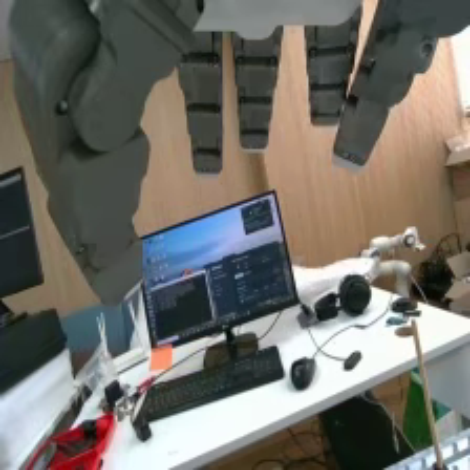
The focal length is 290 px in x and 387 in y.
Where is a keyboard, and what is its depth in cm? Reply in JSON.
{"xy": [265, 366], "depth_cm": 87.3}
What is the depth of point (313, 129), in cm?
273.1
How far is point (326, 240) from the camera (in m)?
2.730
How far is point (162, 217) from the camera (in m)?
2.770
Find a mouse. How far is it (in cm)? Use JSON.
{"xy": [303, 370], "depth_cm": 75.7}
